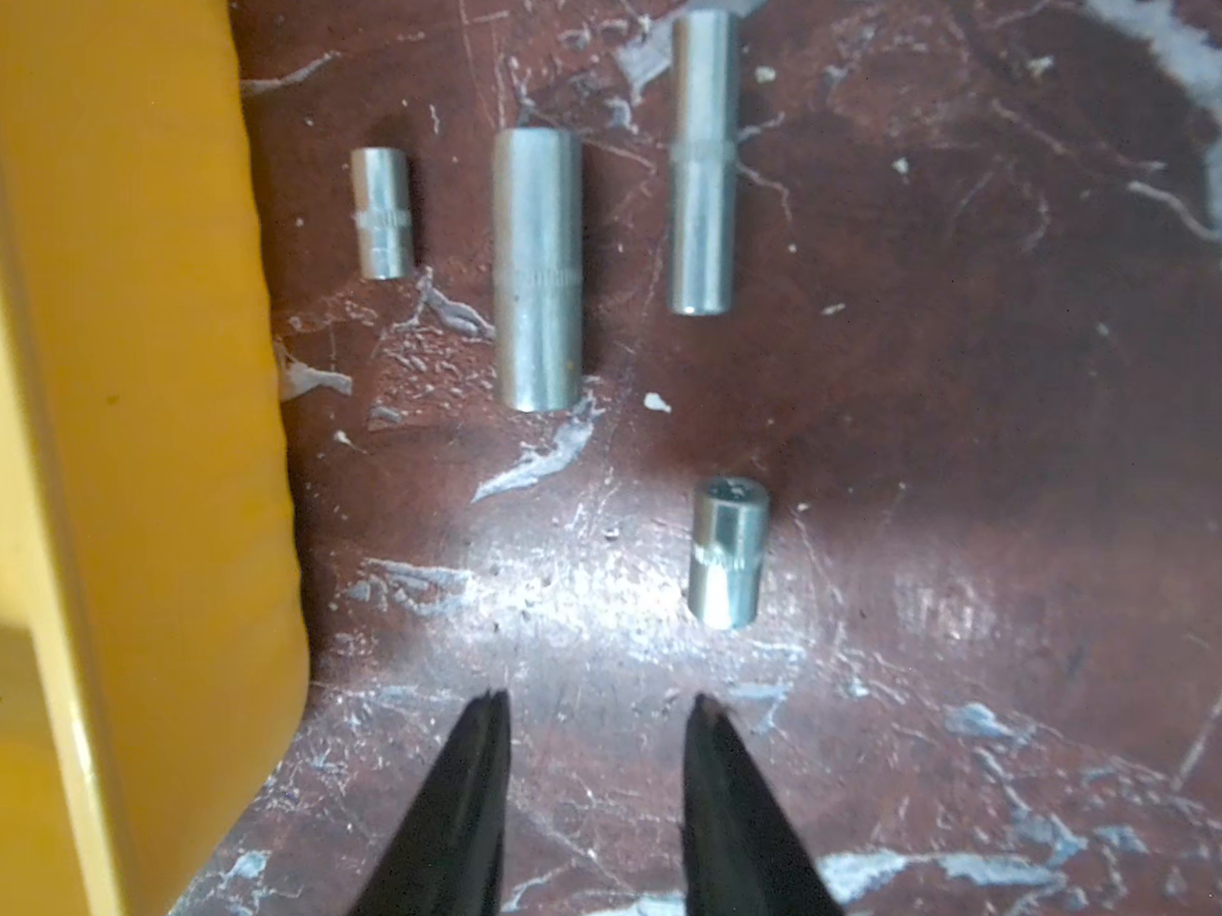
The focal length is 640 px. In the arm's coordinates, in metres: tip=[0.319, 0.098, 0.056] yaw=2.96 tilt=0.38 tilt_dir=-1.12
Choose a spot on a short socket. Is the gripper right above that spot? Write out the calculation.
Short socket: pixel (727, 498)
Spot straight below the gripper: (642, 579)
Gap right in the image ≈ 0.017 m
Gap up in the image ≈ 0.022 m
Image right, in the arm's axes = (cos(yaw), sin(yaw)) = (cos(2.96), sin(2.96)) = (-0.984, 0.181)
Image up, in the arm's axes = (-sin(yaw), cos(yaw)) = (-0.181, -0.984)
Move = gap right · image right + gap up · image up = 0.017 · (-0.984, 0.181) + 0.022 · (-0.181, -0.984) = (-0.021, -0.019) m
Goal = tip + move = (0.319, 0.098) + (-0.021, -0.019) = (0.298, 0.079) m
Distance to move = √((-0.021)² + (-0.019)²) = 0.028 m
Lined up (within 0.02 m)? 0.028 ≥ 0.02, so no
